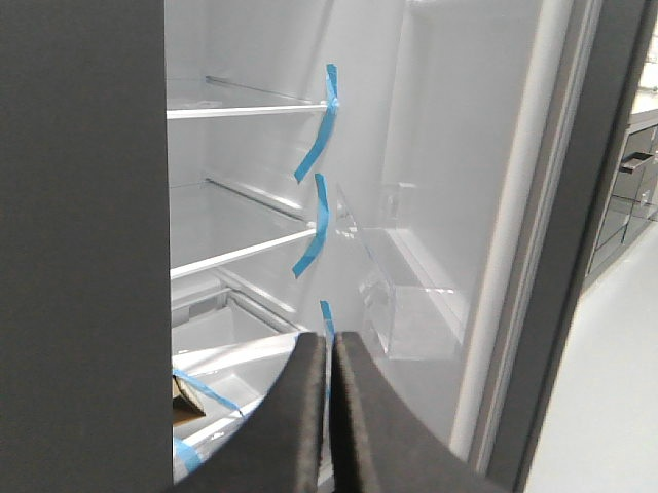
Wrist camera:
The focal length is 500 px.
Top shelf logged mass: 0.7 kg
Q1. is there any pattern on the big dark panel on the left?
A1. No, it's a plain dark grey surface with no bold pattern.

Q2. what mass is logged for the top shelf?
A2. 0.7 kg

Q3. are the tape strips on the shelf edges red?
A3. no, they're blue

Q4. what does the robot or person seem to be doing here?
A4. opening or looking into a fridge

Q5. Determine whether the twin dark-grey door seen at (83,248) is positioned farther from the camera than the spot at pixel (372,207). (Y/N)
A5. N

